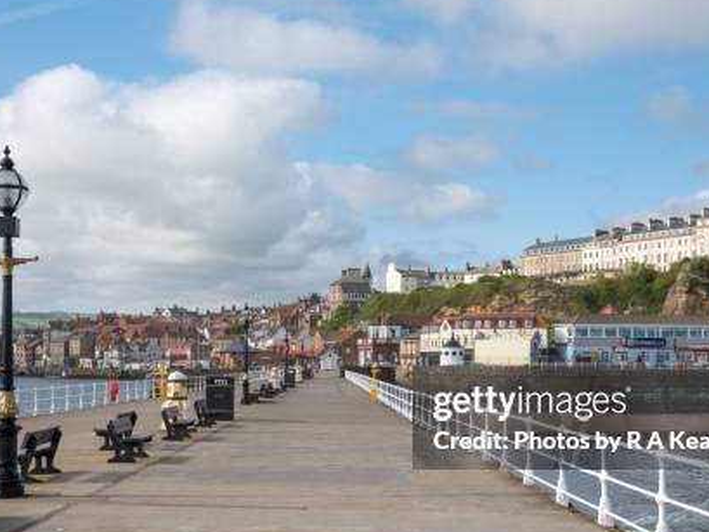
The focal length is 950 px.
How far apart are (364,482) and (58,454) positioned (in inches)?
275

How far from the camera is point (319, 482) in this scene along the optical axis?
48.7 ft

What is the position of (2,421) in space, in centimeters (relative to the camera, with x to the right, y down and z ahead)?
(-481, 213, 1278)

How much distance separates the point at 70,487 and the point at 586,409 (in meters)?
68.5

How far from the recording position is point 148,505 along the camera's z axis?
39.4 feet

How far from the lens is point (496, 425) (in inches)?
2055

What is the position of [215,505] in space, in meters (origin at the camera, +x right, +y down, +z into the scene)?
(-1.79, 3.10, 12.15)

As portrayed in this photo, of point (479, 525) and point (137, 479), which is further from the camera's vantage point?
point (137, 479)

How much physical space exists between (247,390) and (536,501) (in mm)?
28881

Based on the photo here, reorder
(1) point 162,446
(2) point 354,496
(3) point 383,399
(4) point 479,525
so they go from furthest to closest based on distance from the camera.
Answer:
(3) point 383,399, (1) point 162,446, (2) point 354,496, (4) point 479,525

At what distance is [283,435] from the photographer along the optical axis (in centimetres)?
2458

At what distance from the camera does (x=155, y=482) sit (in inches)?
568

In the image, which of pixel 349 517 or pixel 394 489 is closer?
pixel 349 517

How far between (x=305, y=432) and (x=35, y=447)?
11.9m

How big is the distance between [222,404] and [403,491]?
53.4 ft

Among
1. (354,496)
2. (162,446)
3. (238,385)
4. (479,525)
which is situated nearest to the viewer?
(479,525)

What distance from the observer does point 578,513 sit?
12.5m

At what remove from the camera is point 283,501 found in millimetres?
12609

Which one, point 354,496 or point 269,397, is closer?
point 354,496

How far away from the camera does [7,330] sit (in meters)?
13.2

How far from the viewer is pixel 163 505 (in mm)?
12037

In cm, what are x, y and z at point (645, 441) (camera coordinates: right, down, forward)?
(1672, 1010, 5512)

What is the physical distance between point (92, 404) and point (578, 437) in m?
29.8
